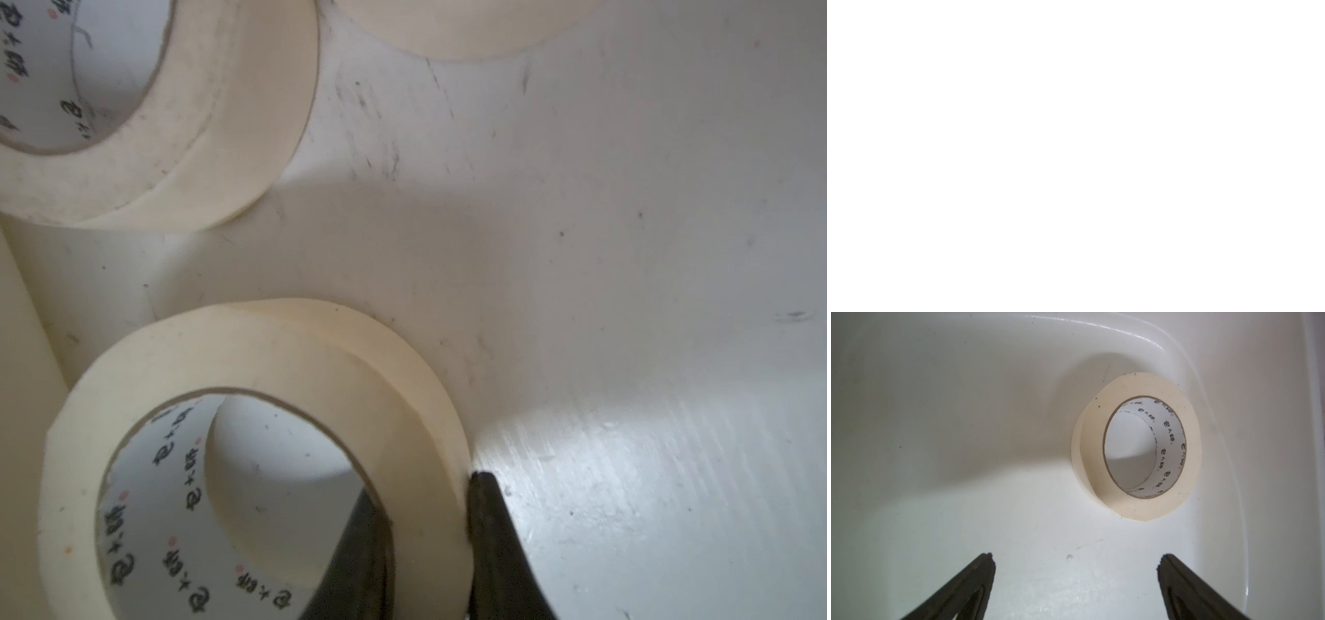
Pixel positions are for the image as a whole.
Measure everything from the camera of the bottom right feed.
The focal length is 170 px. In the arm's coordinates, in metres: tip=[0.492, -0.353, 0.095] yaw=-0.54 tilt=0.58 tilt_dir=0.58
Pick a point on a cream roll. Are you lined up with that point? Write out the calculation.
Cream roll: at (1138, 509)
Spot straight below the gripper: (1056, 526)
Error right in the image ≈ 0.061 m
Error up in the image ≈ 0.018 m
Image right, in the arm's axes = (cos(yaw), sin(yaw)) = (cos(-0.54), sin(-0.54)) = (0.858, -0.514)
Image up, in the arm's axes = (-sin(yaw), cos(yaw)) = (0.514, 0.858)
Move = error right × image right + error up × image up = 0.061 × (0.858, -0.514) + 0.018 × (0.514, 0.858) = (0.062, -0.016) m
New position = tip + move = (0.492, -0.353) + (0.062, -0.016) = (0.554, -0.369) m
Distance to move = √(0.062² + (-0.016)²) = 0.064 m
Lined up (within 0.02 m)? 0.064 ≥ 0.02, so no
